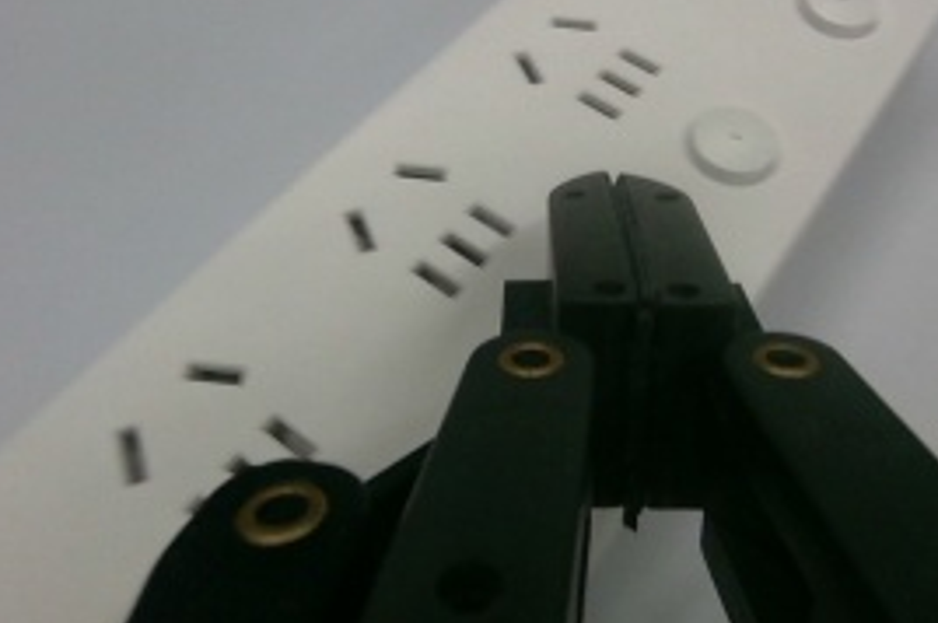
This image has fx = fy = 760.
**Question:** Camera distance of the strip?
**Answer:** 11.6 cm

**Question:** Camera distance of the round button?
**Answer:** 12.4 cm

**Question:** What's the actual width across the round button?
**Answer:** 1.6 cm

